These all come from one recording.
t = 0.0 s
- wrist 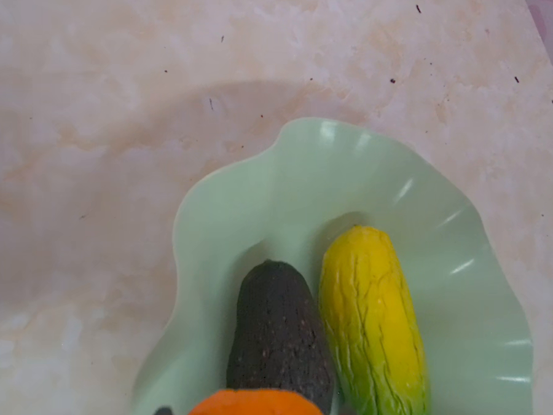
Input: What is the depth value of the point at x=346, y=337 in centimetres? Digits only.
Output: 22.5
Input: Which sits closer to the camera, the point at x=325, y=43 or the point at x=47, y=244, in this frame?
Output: point at x=47, y=244
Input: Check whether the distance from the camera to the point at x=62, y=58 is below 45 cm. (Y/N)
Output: Y
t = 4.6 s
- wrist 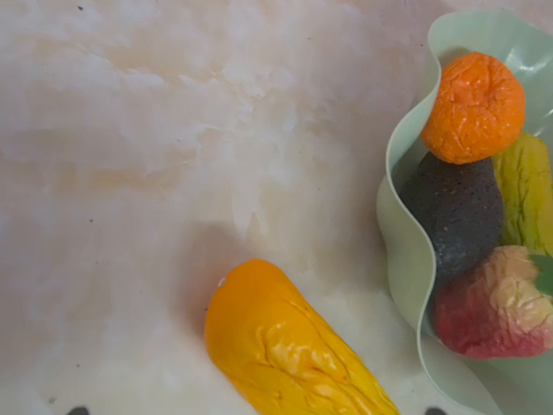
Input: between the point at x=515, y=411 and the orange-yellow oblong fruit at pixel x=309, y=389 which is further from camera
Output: point at x=515, y=411
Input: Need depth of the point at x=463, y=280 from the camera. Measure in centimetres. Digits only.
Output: 22.6
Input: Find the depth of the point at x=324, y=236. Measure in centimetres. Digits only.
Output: 22.3
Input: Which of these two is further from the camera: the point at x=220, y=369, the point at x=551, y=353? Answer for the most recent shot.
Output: point at x=551, y=353
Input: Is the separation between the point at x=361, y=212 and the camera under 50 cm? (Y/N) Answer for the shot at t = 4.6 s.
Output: Y
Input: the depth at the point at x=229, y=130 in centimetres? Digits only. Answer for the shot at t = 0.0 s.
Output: 26.0
